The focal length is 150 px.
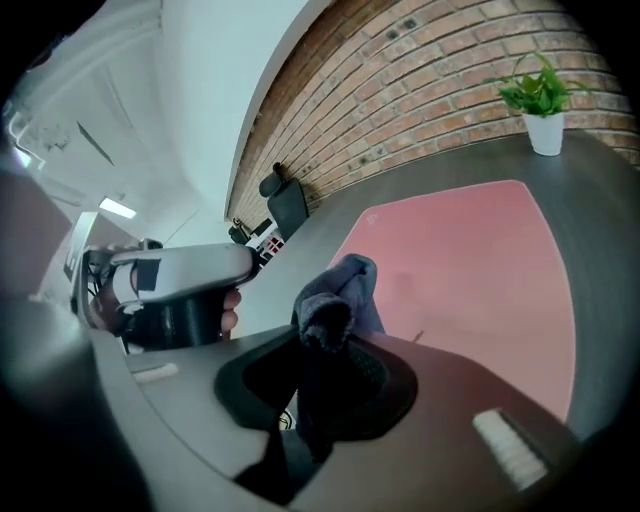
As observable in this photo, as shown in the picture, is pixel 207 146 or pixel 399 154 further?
pixel 207 146

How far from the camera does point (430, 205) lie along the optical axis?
278 mm

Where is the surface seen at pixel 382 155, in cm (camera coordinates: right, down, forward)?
(27.0, -41.3, 56.9)

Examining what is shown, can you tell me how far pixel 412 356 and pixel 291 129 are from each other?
3.277 feet

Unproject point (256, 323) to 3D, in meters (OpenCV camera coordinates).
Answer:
(-0.180, 0.206, 0.384)

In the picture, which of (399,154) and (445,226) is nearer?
(445,226)

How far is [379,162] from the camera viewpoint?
1.973 feet

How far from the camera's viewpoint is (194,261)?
73 mm

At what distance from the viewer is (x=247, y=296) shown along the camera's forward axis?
56.9 centimetres

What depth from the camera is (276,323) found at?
328 mm

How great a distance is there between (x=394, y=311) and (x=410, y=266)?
78 mm

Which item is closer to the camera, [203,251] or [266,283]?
[203,251]

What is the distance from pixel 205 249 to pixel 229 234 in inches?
163.51

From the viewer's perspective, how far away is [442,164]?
1.164ft

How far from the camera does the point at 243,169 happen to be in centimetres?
132.2

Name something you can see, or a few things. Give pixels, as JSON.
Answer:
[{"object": "small potted plant", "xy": [540, 101]}, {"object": "cloth", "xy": [335, 295]}]

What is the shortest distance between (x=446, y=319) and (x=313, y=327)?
6.25 inches

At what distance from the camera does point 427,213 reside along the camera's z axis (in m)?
0.269
